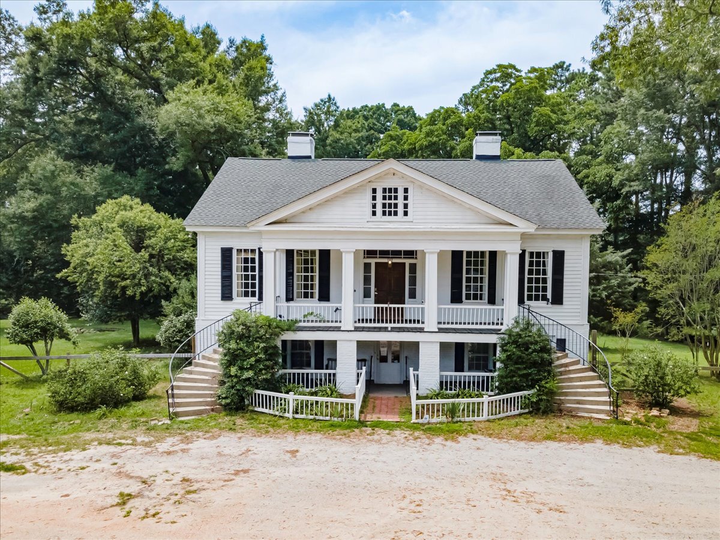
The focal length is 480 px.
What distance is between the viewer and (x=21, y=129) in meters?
32.1

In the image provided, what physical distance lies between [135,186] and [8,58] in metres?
13.4

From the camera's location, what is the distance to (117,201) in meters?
21.3

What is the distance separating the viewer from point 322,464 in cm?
945

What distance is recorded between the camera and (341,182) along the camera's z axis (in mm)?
14469

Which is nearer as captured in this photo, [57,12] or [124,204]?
[124,204]

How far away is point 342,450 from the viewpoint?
33.6 ft

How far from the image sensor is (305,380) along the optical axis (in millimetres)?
14930

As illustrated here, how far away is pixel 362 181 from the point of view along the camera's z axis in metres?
14.6

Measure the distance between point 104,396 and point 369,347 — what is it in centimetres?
794

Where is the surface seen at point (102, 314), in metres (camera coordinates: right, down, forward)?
(-10.80, 1.88, 20.11)

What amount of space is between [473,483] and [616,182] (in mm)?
23787

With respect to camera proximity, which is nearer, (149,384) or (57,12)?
(149,384)

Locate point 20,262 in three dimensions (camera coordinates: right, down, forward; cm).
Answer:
(-2139, -47, 3017)

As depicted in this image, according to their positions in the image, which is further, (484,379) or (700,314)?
(700,314)

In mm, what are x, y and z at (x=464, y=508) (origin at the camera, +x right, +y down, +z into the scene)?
(1682, 3831, 7688)

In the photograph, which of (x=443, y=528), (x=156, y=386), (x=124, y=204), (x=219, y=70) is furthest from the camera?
(x=219, y=70)

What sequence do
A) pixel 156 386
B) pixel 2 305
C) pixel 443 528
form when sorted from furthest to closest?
1. pixel 2 305
2. pixel 156 386
3. pixel 443 528

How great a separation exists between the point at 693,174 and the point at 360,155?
23.1m

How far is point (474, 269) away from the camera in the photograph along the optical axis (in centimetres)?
1636

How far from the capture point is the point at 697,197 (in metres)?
26.7

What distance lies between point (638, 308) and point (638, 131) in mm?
13464

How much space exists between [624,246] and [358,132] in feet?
73.4
